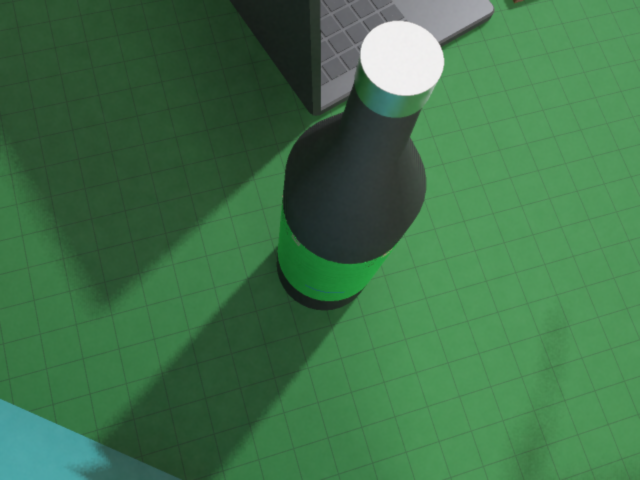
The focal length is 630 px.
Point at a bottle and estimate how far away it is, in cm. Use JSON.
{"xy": [358, 173], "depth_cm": 28.7}
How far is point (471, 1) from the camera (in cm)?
58.5
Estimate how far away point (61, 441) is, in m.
0.393
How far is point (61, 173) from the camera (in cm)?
51.6
